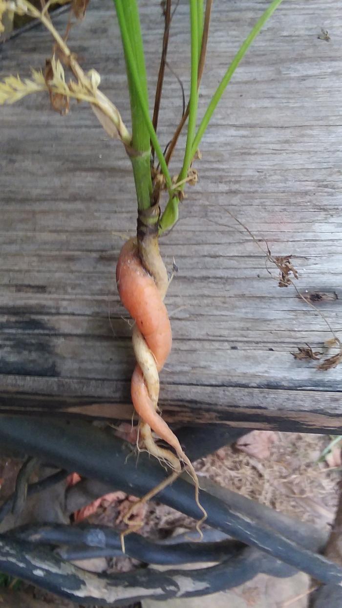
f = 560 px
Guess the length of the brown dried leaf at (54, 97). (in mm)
I'd guess 22 mm.

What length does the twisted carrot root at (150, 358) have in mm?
Roughly 143 mm.

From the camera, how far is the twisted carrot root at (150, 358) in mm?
About 263 mm from the camera.

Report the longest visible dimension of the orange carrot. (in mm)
Roughly 107 mm at its longest.

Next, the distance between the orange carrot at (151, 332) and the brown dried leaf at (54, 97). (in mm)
They're about 110 mm apart.

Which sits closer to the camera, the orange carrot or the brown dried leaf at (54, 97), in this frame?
I'd say the brown dried leaf.

